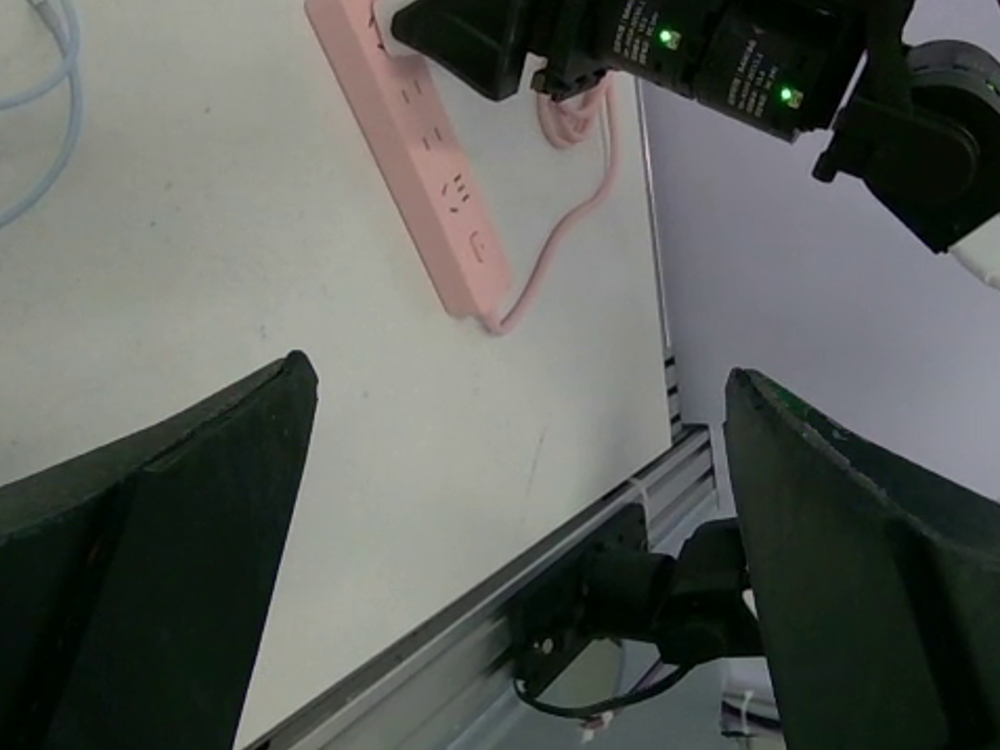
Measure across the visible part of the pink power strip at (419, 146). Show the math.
Physical size: about 4.7 cm
Edge pixels: (378, 164), (454, 132)
Size in pixels = sqrt((454 - 378)^2 + (164 - 132)^2) = 82 px
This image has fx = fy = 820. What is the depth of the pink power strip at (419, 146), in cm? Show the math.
Distance = focal length * physical size / size in pixels = 820 * 4.7 / 82 = 47.0 cm
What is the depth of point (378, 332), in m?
0.452
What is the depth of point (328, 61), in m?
0.432
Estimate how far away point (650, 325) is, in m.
0.772
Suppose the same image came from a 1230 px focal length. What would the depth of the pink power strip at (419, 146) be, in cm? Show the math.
Distance = focal length * physical size / size in pixels = 1230 * 4.7 / 82 = 70.5 cm
